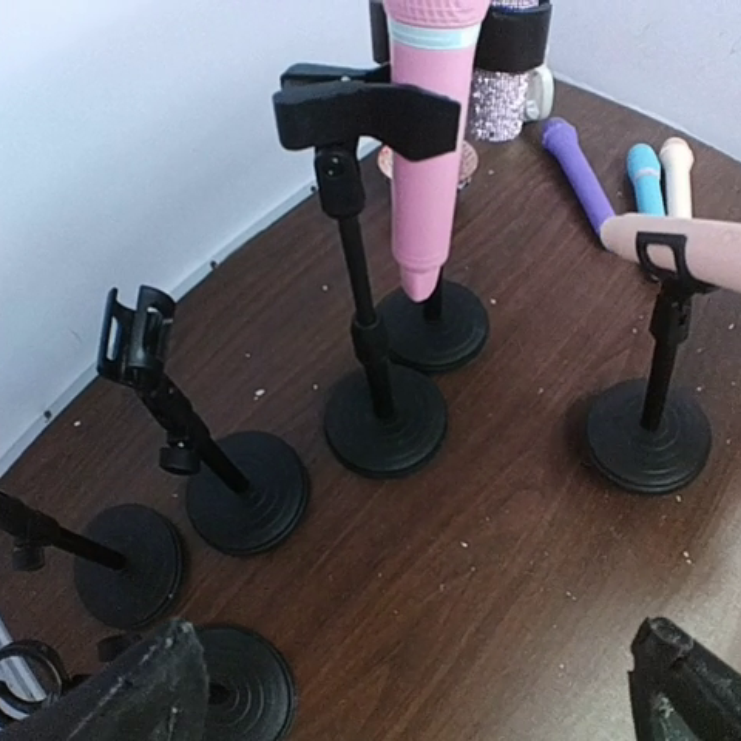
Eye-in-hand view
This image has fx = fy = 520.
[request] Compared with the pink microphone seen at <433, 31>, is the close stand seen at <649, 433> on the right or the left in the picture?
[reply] right
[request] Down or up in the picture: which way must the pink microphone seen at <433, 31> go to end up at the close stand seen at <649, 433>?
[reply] down
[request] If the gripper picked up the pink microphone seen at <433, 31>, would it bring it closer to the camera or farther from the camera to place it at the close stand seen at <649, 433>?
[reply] farther
